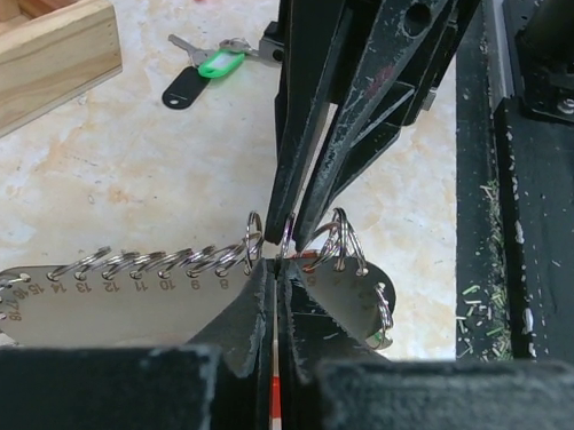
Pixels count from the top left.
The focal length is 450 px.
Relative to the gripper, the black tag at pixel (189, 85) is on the left.
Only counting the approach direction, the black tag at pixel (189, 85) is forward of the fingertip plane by 0.200 m.
